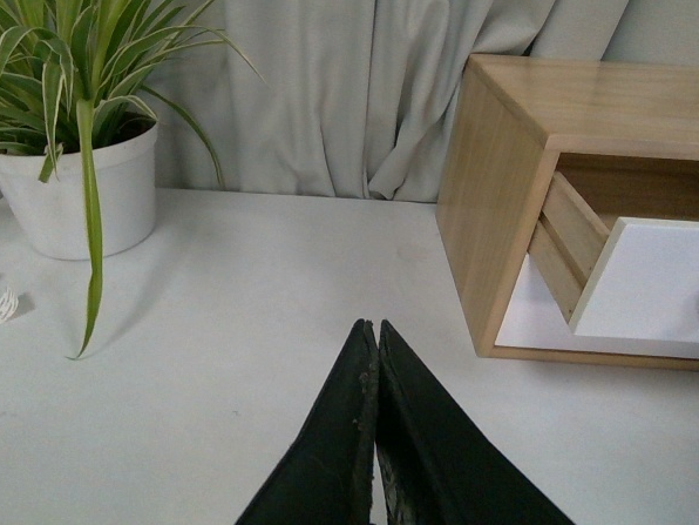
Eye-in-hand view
distance, fingertips to the potted plant near (65, 184) - 18 inches
